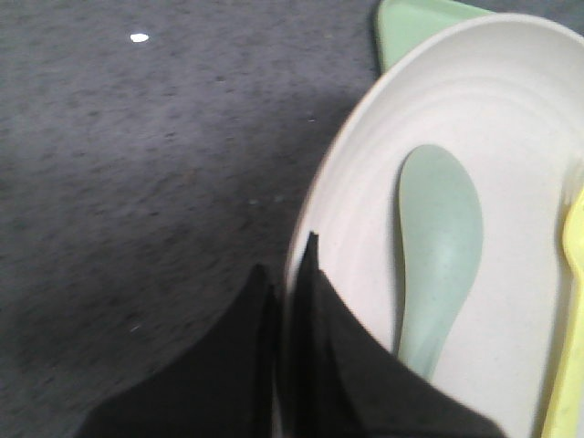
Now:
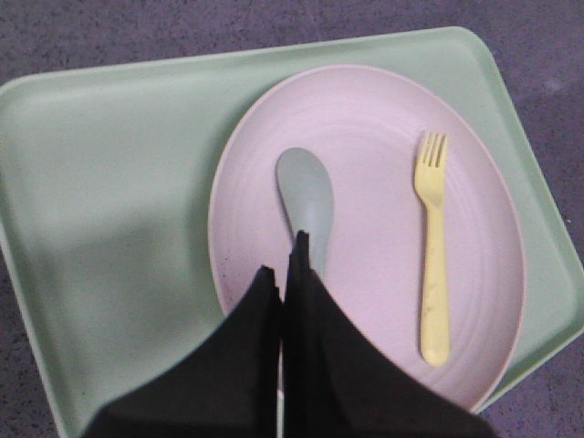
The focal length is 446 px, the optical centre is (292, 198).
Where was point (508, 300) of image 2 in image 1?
out of view
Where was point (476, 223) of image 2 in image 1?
out of view
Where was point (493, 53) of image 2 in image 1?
out of view
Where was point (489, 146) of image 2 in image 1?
out of view
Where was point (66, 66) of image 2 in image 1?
out of view
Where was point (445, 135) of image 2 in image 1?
out of view
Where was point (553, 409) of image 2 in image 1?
out of view
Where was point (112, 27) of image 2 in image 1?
out of view
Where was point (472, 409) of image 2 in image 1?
out of view
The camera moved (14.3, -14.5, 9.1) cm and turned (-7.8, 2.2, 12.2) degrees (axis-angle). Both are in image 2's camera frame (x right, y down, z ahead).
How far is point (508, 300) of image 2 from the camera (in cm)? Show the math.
Match in image 1: out of view, so can't triangulate
Depth: about 30.8 cm
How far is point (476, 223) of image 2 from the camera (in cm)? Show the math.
Match in image 1: out of view, so can't triangulate
Depth: about 33.5 cm
